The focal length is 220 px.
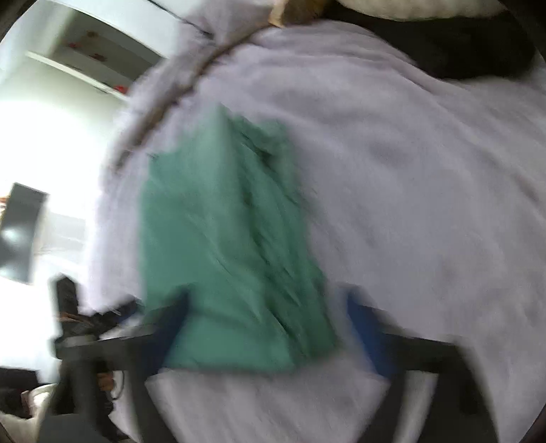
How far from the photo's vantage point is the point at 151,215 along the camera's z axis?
0.320m

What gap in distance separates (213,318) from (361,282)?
0.463 ft

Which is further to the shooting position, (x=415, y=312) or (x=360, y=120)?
(x=360, y=120)

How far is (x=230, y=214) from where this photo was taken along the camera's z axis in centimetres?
20.9

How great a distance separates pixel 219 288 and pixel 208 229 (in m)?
0.064

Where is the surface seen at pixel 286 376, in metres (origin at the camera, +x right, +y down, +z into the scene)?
(0.012, 0.124, 0.143)

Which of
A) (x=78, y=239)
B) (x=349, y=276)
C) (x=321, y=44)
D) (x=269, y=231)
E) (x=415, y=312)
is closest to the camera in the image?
(x=415, y=312)

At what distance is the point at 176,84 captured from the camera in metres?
0.523

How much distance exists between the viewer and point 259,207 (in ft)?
0.672

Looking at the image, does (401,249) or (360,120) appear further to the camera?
(360,120)

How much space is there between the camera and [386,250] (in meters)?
0.140

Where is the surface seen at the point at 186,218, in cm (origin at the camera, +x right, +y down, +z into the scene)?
(-11.1, -0.4, 26.5)

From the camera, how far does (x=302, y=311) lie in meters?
0.157

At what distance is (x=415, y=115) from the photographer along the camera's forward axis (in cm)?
15.1

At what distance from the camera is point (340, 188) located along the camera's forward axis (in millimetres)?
174

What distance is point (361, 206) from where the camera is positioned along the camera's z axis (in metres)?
0.160

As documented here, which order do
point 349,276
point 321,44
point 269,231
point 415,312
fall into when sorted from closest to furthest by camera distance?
point 415,312
point 349,276
point 269,231
point 321,44

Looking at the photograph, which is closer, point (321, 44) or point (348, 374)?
point (348, 374)

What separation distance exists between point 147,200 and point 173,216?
0.107 m

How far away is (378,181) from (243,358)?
0.616 feet

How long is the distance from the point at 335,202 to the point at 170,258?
21.5 cm

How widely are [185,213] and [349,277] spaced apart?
21.5cm

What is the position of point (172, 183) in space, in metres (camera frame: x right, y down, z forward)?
(-0.152, -0.059, 0.304)
